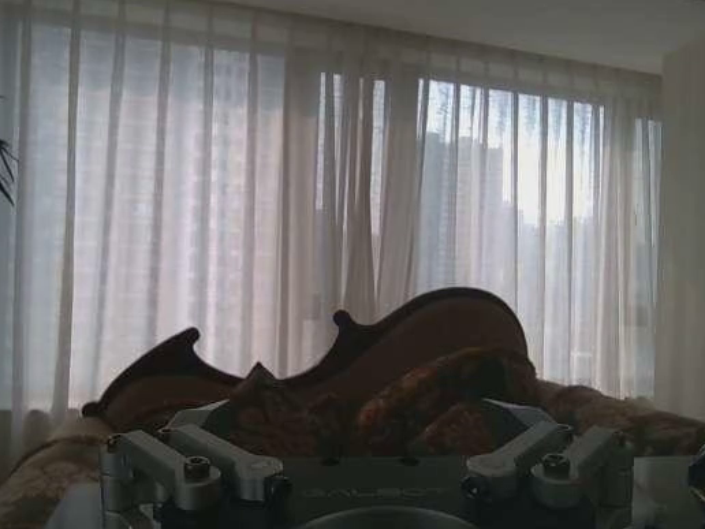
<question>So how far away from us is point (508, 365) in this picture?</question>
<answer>about 1.90 m</answer>
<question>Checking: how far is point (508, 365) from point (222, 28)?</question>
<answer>about 1.94 m</answer>
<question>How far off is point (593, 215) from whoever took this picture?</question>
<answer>about 3.10 m</answer>
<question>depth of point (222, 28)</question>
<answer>about 2.49 m</answer>
